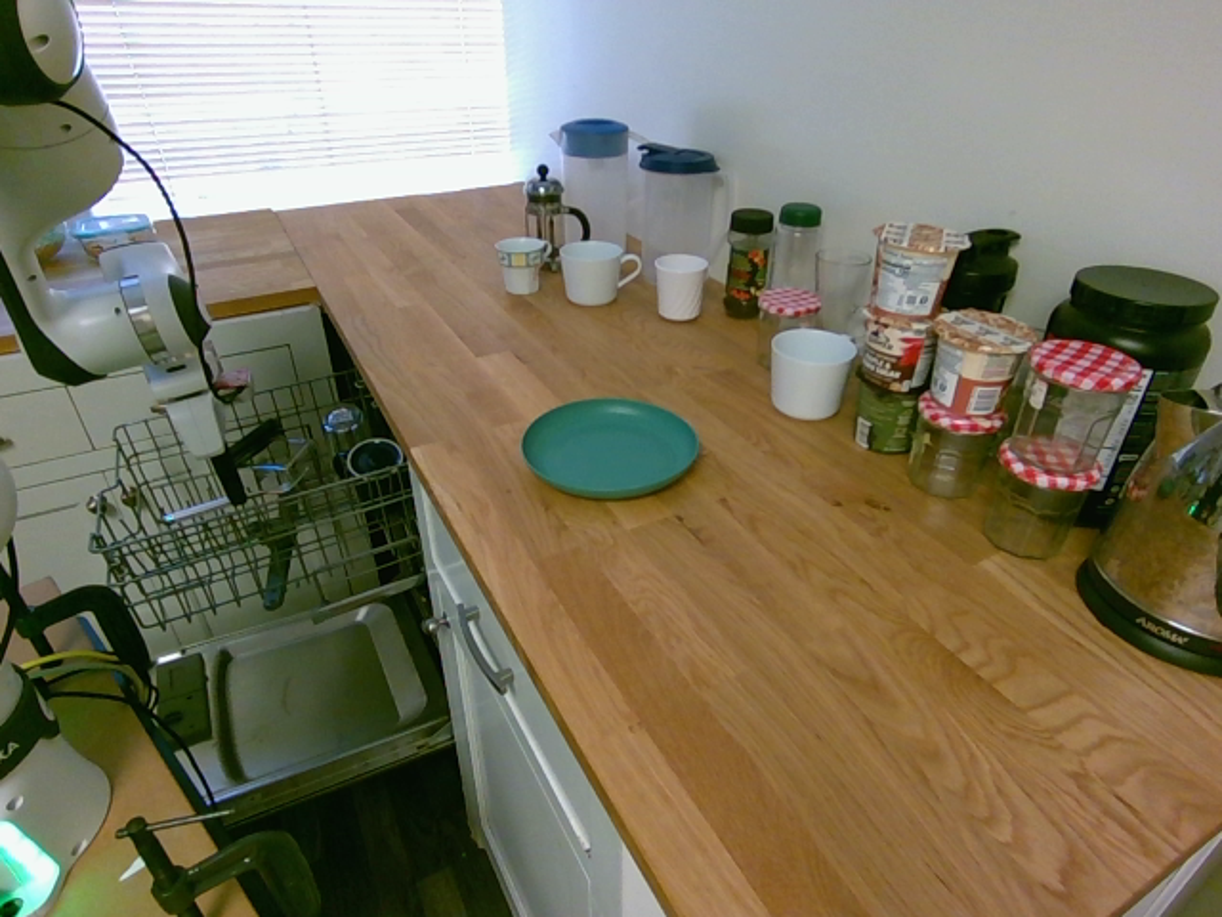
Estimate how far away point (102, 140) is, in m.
0.64
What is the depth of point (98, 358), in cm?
80.3
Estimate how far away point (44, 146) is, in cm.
61.2
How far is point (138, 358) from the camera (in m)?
0.83
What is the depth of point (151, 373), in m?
0.90
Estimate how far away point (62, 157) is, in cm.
62.2
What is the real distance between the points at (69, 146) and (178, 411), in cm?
34.5
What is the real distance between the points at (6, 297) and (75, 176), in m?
0.17
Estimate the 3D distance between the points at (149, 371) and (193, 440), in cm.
10.2
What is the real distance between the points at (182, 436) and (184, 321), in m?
0.15
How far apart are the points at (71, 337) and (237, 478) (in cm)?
28.9
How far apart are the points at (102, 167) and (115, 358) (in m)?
0.24
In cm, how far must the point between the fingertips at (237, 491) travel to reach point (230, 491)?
1.4
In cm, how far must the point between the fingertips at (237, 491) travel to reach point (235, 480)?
2.5
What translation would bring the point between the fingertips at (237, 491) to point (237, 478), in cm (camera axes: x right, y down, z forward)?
0.9, -1.9, -1.8
